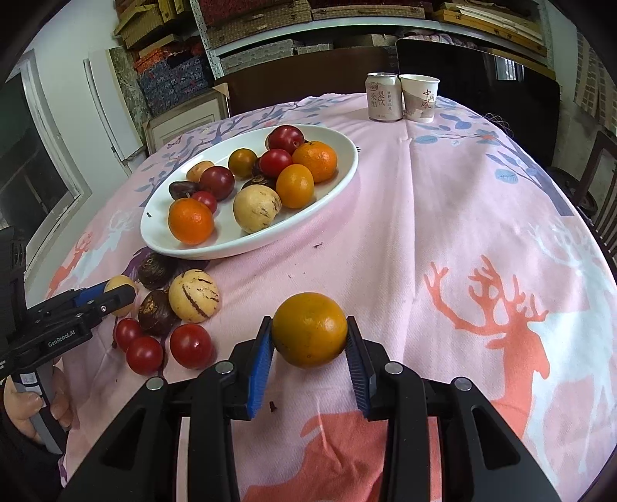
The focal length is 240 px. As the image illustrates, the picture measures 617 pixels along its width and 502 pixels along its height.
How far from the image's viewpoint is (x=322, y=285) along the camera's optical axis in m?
0.168

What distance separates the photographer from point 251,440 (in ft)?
0.342

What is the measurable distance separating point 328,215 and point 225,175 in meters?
0.124

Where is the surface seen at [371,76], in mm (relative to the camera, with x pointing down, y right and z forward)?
(-323, 106, 307)

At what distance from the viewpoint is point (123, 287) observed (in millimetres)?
166

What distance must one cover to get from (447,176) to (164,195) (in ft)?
1.145

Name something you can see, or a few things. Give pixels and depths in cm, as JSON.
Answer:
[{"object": "greenish orange", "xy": [309, 329], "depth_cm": 9.9}, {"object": "white oval plate", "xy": [231, 252], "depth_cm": 17.0}, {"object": "paper cup", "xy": [419, 99], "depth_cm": 30.0}, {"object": "yellow fruit", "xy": [120, 287], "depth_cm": 16.4}, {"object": "can", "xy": [382, 97], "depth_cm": 32.1}]

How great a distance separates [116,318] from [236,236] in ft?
0.539

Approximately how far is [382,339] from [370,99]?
1.321 feet

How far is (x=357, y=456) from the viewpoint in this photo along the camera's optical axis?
0.090 meters

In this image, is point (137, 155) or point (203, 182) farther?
point (137, 155)

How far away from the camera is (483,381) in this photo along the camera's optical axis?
0.096 m

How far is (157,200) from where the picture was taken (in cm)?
25.4

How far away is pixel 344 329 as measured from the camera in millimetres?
105

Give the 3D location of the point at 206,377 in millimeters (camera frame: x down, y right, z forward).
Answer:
(38, -35, 68)

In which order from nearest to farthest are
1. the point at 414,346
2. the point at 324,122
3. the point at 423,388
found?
the point at 423,388, the point at 414,346, the point at 324,122

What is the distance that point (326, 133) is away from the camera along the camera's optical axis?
0.890 feet

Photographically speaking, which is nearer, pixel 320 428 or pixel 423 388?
pixel 423 388
